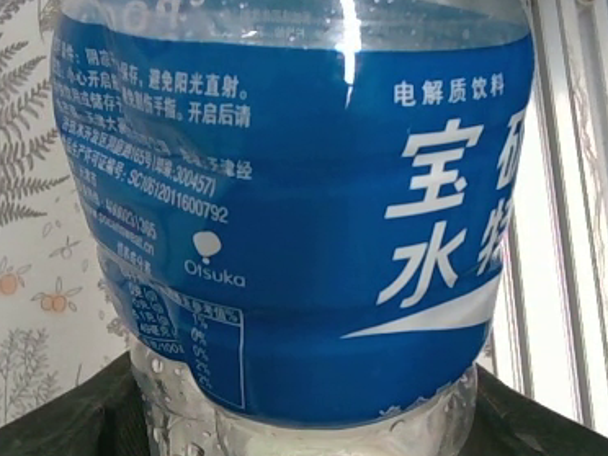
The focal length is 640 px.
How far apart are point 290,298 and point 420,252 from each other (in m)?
0.015

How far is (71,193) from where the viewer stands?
405 mm

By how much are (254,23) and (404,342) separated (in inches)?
1.47

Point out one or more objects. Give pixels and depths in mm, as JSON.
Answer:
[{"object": "blue label", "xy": [303, 203], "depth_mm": 62}]

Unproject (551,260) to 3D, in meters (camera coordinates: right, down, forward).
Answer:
(0.140, 0.019, 0.363)

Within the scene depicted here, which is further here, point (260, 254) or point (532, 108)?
point (532, 108)

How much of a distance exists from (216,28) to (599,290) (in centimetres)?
34.6

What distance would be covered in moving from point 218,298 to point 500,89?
1.44 inches

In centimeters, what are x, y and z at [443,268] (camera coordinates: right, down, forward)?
(1.5, 0.5, 7.0)

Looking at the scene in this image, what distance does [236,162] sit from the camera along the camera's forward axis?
6.2 cm

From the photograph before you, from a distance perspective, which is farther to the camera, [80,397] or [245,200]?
[80,397]

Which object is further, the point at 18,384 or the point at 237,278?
the point at 18,384

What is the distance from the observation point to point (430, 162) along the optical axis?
0.063 meters

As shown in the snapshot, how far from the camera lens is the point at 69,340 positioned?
1.250ft

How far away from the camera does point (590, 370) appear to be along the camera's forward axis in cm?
34.5

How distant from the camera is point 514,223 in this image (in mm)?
371

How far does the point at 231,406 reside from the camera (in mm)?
78

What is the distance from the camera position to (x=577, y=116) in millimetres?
382
